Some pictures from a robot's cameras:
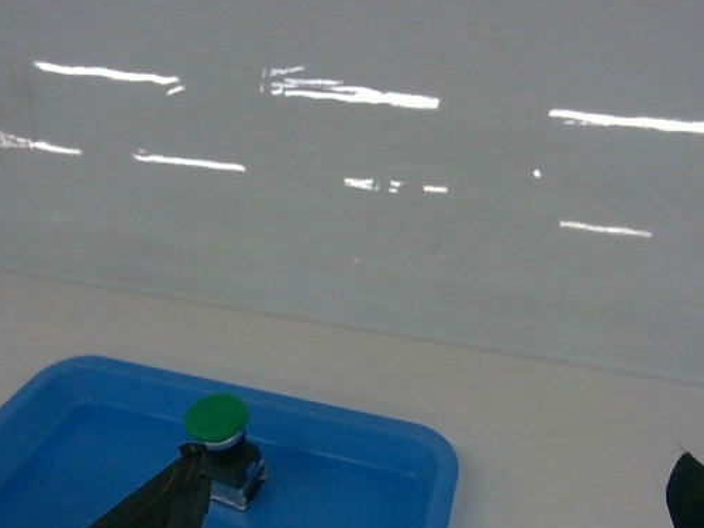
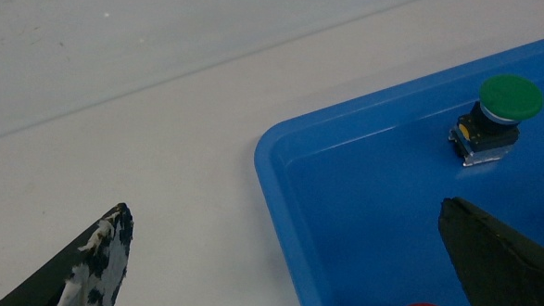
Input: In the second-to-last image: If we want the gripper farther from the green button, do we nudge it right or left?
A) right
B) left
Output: A) right
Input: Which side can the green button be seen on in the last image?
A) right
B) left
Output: A) right
